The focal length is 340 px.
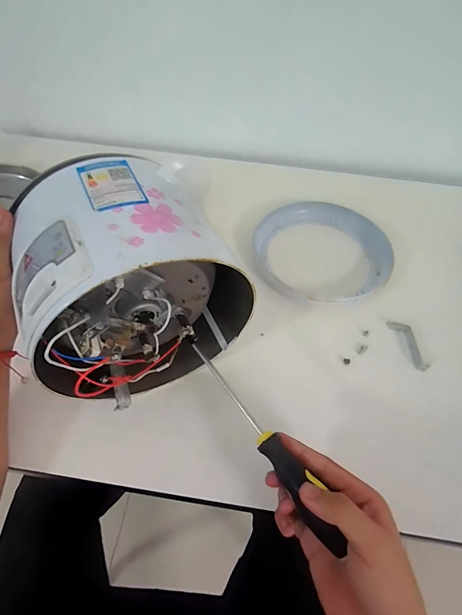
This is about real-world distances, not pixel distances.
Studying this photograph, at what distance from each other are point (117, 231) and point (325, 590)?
1.049 feet

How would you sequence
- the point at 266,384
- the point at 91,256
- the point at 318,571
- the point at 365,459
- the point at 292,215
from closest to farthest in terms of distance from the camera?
the point at 91,256, the point at 318,571, the point at 365,459, the point at 266,384, the point at 292,215

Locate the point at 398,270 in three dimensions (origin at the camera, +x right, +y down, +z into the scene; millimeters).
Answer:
(247, -55, 494)

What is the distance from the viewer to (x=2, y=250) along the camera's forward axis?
0.303 m

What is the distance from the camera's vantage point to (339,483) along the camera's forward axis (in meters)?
0.280

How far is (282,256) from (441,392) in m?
0.285

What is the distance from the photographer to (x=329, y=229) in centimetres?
54.7

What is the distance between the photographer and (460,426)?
1.278 ft

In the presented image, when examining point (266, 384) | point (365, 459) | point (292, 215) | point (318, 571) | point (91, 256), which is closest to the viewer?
point (91, 256)

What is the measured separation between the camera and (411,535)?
0.329m

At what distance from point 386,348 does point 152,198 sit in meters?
0.344

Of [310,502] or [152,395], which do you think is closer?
[310,502]

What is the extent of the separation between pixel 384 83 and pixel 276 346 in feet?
2.159

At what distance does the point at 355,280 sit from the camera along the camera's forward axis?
1.671 ft

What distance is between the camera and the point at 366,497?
0.891ft

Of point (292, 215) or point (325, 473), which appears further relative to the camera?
point (292, 215)

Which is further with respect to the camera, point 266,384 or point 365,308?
point 365,308

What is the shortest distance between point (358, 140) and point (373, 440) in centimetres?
68.9

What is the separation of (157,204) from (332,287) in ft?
1.061

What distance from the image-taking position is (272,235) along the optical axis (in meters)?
0.550

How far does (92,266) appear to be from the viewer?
0.233m

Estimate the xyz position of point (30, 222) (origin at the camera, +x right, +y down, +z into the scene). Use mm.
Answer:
(-173, -74, 289)

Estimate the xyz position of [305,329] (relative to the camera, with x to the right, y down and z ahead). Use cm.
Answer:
(10.1, 3.0, 45.3)
